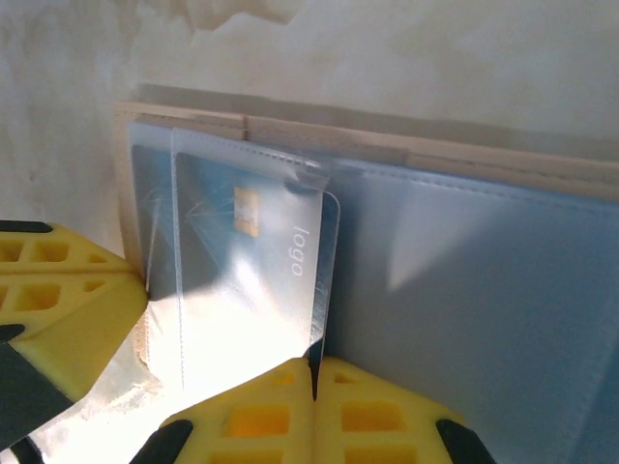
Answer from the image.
> Which side should I shove the card holder seen at x=484, y=159 from, right or left, so it slides out of the frame across the more distant side edge?
Right.
> If someone blew on the card holder seen at x=484, y=159 from the side facing away from the middle of the photo, which way would it drift in the image, right or left?
Left.
